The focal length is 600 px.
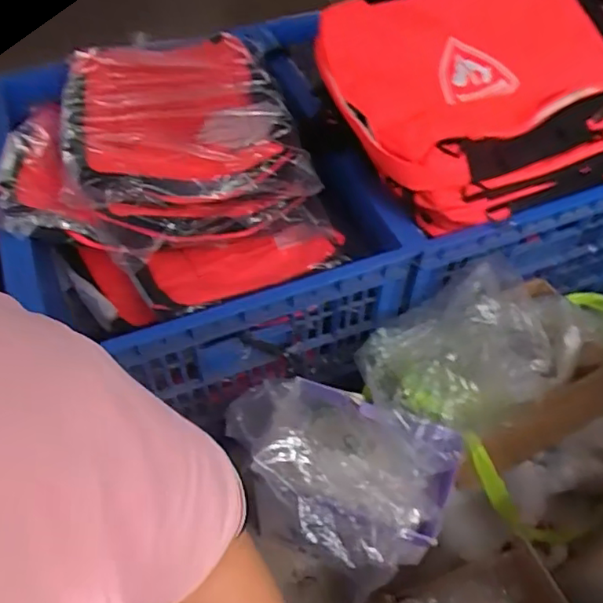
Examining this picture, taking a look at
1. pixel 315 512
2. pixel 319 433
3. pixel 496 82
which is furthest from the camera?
pixel 496 82

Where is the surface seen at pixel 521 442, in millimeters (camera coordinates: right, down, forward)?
(420, 268, 1146)

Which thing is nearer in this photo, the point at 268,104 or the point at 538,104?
the point at 538,104

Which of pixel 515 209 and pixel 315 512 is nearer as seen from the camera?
pixel 315 512

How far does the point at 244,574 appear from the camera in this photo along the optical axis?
0.383 meters

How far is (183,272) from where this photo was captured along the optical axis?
1047mm

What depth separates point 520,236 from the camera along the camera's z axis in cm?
110.1

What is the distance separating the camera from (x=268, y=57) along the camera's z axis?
1331 millimetres

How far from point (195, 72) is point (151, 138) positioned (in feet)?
0.863

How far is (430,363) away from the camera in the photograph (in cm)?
93.9

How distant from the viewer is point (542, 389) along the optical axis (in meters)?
1.111

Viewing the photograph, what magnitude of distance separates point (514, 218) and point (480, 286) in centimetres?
13.0

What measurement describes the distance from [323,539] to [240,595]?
49.8 cm

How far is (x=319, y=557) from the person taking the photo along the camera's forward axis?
1132 mm

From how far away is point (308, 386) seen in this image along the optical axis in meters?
0.999

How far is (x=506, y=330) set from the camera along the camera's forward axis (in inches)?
39.61

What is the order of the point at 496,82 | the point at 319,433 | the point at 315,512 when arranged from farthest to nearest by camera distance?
the point at 496,82 > the point at 319,433 > the point at 315,512

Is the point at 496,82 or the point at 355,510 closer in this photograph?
the point at 355,510

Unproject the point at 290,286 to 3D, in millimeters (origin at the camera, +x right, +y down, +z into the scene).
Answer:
(-18, -23, 950)

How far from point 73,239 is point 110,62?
48.1cm

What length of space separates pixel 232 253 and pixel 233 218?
3.79 inches

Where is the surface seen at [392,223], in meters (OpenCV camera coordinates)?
(0.159, -0.136, 1.047)

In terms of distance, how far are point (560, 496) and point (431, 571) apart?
0.421 m
